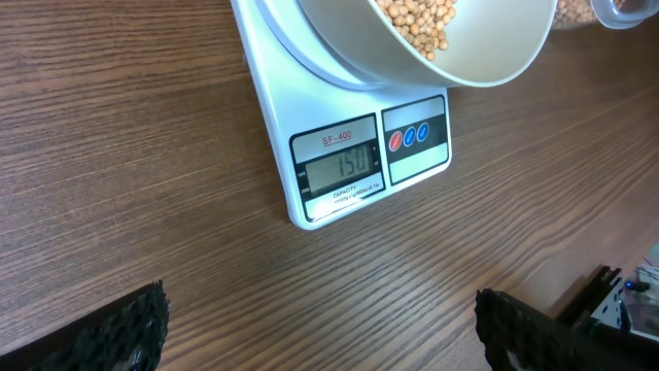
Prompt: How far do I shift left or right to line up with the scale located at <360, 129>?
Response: Right by 0.020 m

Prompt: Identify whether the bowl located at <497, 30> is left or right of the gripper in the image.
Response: Right

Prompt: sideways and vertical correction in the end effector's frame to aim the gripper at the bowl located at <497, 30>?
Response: Right by 0.102 m, then up by 0.069 m

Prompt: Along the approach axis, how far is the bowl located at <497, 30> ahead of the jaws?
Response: 0.152 m

